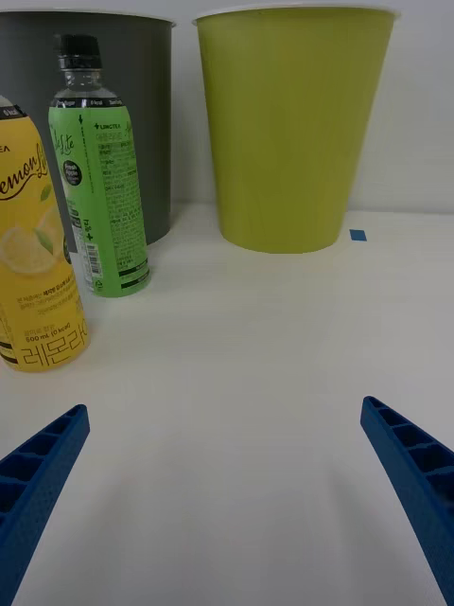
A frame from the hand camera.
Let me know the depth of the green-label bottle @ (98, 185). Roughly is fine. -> 12 inches
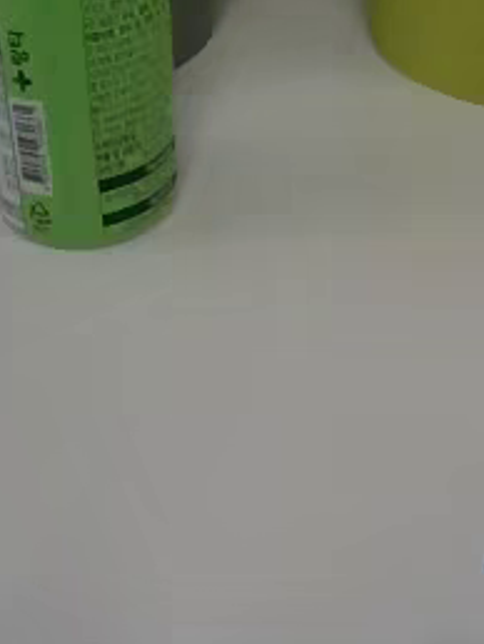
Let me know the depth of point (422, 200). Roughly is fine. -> 13 inches
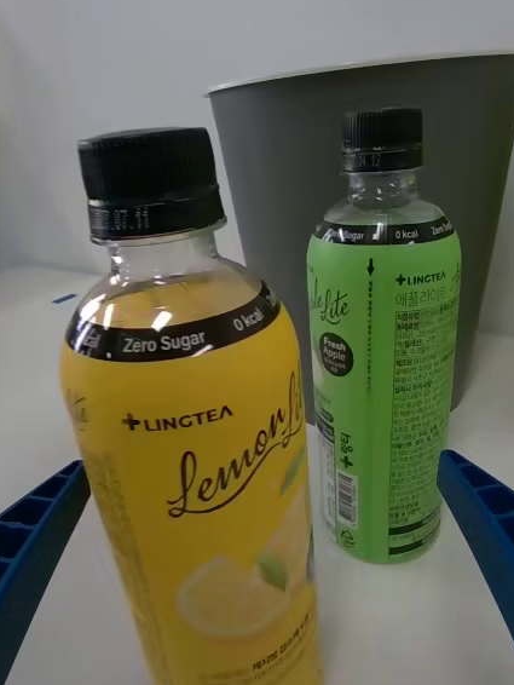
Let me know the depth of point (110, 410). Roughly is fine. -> 4 inches
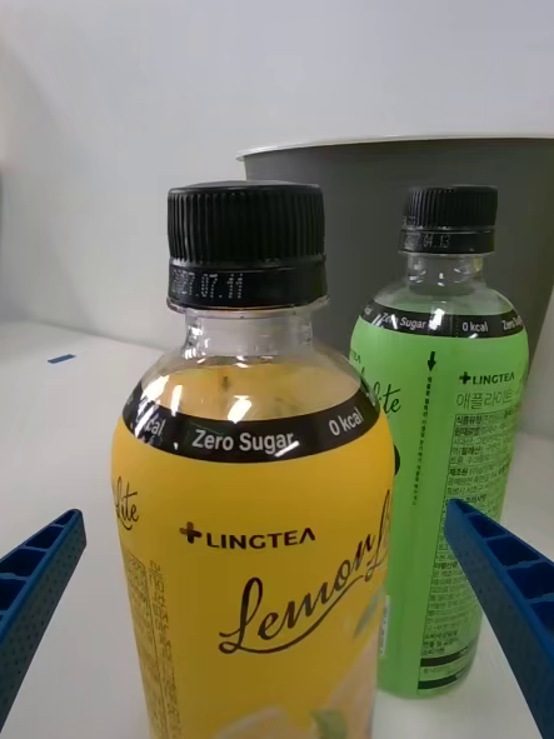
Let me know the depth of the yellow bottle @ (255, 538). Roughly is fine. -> 4 inches
